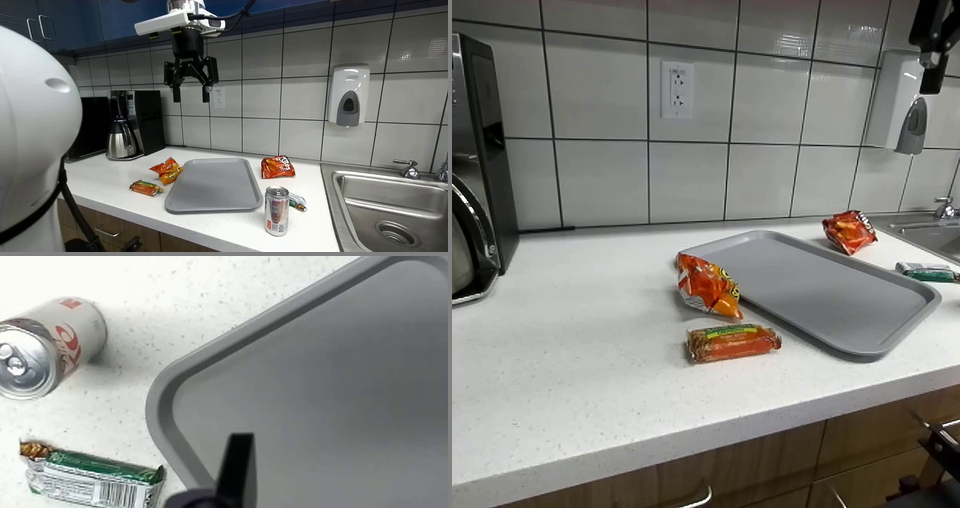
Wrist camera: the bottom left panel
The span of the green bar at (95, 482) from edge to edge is 4.5cm.
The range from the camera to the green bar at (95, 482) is 49.3cm.
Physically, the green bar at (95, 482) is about 12.1cm in length.
